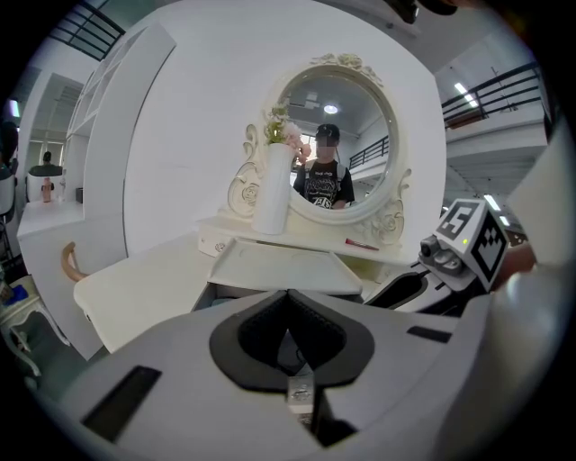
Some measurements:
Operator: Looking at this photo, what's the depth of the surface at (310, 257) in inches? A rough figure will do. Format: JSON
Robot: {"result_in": 12}
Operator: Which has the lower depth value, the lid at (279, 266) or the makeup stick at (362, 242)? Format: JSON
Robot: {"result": "lid"}
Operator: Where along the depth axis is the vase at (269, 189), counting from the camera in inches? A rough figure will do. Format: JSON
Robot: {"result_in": 13}
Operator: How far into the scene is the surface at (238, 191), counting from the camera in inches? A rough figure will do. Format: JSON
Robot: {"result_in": 16}
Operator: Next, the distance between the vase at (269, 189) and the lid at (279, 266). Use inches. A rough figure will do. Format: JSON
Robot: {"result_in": 8}
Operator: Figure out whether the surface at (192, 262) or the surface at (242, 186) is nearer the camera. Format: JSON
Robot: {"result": "surface at (192, 262)"}
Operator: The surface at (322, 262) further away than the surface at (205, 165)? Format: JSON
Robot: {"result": false}
